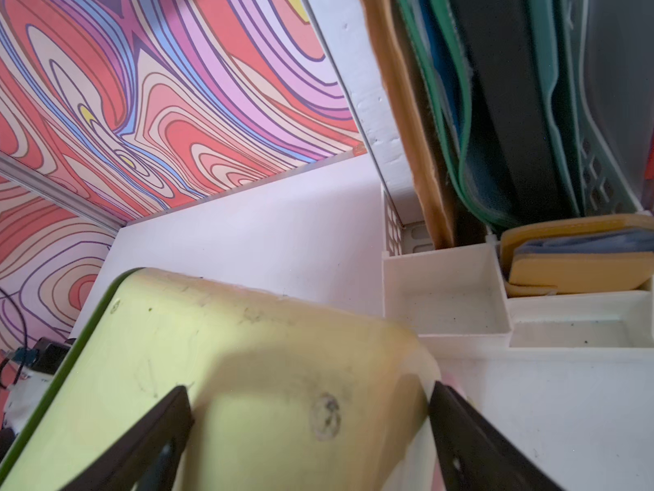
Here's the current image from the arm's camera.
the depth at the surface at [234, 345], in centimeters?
9.3 centimeters.

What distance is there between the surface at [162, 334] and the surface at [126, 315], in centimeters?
3.7 centimeters.

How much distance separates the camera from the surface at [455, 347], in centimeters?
22.7 centimeters.

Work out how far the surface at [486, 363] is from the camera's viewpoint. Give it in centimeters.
25.2 centimeters.

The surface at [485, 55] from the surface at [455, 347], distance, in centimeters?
19.1 centimeters.

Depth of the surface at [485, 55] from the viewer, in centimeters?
11.8 centimeters.

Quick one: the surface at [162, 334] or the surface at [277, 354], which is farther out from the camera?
The surface at [162, 334].

